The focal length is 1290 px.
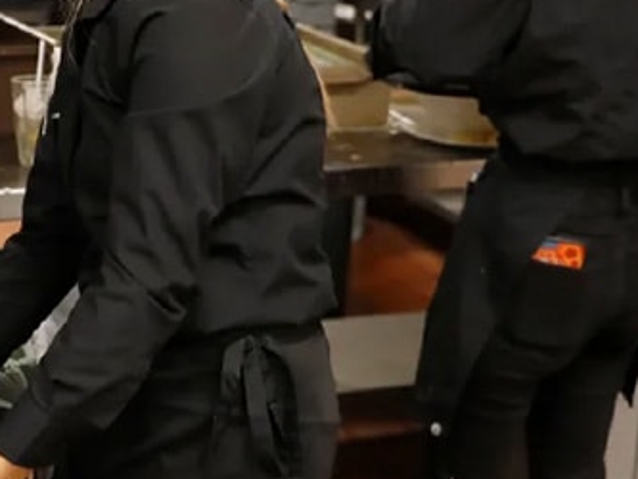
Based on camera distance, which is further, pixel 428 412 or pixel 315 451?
pixel 428 412

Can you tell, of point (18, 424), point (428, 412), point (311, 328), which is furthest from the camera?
point (428, 412)

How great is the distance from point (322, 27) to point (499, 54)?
1882 mm

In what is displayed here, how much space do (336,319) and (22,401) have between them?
1.83 metres

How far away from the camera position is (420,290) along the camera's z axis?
13.4ft

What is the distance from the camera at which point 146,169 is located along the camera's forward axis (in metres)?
1.17

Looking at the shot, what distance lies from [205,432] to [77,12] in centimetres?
45

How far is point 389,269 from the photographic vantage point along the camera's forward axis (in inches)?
168

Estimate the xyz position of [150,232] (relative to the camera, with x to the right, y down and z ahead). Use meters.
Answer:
(-0.15, -0.01, 1.17)

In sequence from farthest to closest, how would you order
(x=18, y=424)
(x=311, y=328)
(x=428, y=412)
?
(x=428, y=412)
(x=311, y=328)
(x=18, y=424)

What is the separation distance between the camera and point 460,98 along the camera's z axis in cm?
221

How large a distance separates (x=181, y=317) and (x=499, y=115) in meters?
0.74

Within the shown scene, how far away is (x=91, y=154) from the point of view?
1.29 metres

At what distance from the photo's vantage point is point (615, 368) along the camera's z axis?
76.2 inches

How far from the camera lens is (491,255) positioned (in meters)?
1.83

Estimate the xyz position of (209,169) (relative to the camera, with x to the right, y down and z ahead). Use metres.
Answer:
(-0.10, -0.06, 1.19)

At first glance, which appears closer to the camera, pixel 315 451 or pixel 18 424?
pixel 18 424

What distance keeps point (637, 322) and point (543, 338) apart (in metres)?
0.17

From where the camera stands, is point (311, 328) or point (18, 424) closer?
point (18, 424)

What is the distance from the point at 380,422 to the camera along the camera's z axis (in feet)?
8.69

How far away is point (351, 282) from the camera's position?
13.3ft

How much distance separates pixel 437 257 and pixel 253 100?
3207 mm

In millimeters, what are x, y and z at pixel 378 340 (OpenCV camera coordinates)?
(126, 216, 2782)
